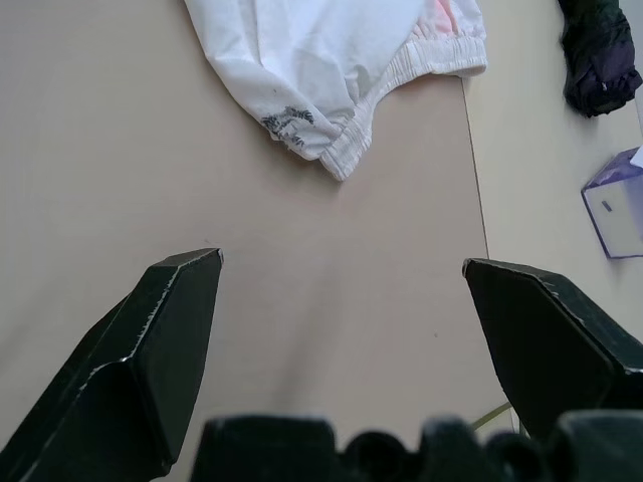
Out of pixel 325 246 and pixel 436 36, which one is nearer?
pixel 325 246

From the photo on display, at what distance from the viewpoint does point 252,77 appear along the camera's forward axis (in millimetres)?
220

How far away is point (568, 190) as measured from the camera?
1.409 feet

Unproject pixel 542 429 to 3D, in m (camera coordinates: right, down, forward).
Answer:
(0.040, 0.034, 0.070)

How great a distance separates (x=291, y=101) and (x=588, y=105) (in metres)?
0.403

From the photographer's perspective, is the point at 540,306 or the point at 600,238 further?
the point at 600,238

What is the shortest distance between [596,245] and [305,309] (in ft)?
1.264

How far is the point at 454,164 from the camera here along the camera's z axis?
32.4 cm

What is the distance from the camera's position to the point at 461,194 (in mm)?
321

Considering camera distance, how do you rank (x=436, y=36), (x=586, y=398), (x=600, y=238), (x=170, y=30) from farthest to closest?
(x=600, y=238) > (x=436, y=36) > (x=170, y=30) > (x=586, y=398)

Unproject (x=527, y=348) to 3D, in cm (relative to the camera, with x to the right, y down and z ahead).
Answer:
(4.0, 2.1, 7.5)

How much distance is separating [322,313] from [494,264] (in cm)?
15.1

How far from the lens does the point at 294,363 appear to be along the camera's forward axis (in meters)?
0.220

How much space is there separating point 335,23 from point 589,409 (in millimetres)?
250

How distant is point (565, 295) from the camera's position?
68mm

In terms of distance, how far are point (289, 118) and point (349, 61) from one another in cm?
6.3

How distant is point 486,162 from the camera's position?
0.352 m

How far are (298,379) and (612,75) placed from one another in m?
0.460

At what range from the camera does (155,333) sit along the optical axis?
62mm

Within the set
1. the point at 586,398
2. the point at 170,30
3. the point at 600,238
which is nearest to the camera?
the point at 586,398

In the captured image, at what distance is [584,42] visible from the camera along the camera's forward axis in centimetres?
45.0

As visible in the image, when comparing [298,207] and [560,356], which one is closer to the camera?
[560,356]

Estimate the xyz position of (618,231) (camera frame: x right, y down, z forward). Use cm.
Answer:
(33.0, -0.8, 43.3)
